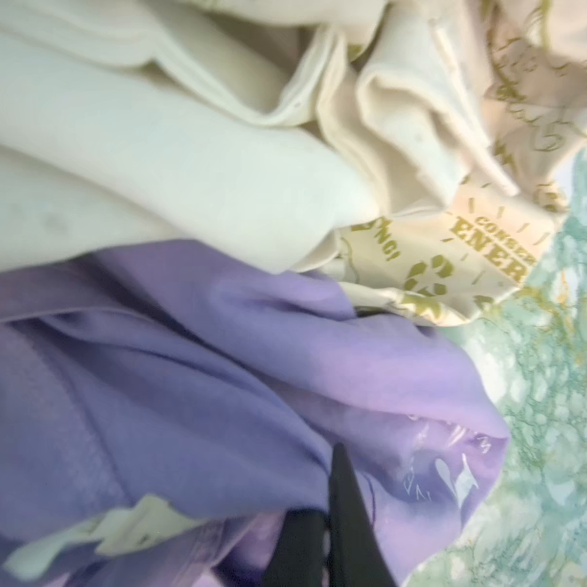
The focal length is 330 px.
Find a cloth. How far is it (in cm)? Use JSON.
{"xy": [256, 190], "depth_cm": 7.5}
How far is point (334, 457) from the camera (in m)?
0.085
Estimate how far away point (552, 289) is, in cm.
31.8
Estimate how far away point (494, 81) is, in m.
0.194
